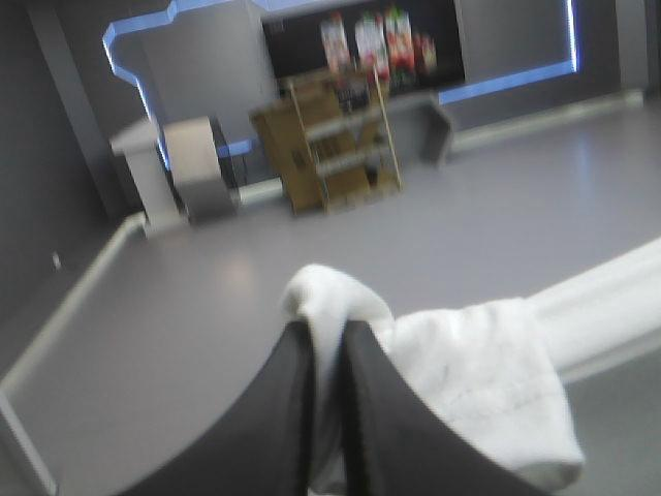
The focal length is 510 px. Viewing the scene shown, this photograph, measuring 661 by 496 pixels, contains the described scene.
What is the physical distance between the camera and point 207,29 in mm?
4275

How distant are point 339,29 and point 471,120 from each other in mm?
1461

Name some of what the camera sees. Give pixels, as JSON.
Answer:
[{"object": "T-shirt", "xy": [465, 373]}]

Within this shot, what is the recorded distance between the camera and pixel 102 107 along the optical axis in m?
4.48

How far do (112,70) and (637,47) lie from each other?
4.47 m

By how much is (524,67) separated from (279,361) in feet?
16.41

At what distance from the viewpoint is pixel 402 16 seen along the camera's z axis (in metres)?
4.34

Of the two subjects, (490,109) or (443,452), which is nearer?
(443,452)

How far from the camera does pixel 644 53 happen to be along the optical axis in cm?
439.3

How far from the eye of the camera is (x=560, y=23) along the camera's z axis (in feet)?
14.54

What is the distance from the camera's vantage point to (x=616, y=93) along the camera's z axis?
4.63 metres

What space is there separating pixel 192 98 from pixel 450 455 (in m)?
4.70

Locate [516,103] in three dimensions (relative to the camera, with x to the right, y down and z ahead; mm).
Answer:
(1729, -1080, 4670)

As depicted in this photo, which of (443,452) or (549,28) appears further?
(549,28)

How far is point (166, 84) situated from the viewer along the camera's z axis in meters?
4.43

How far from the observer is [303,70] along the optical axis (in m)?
4.42

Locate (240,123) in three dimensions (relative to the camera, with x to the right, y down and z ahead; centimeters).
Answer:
(-77.1, -88.7, 456.6)
